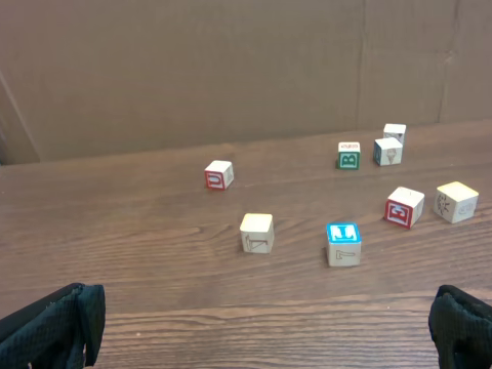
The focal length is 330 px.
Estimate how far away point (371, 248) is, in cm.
34.0
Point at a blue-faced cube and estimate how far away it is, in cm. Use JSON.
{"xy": [345, 240], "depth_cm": 31.1}
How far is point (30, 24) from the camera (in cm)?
54.4
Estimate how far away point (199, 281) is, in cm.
32.8
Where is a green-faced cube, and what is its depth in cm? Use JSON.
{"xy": [350, 148], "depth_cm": 47.6}
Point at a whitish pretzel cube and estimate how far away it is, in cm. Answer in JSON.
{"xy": [456, 198], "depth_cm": 35.0}
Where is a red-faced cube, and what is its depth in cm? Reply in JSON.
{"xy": [404, 205], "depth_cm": 35.1}
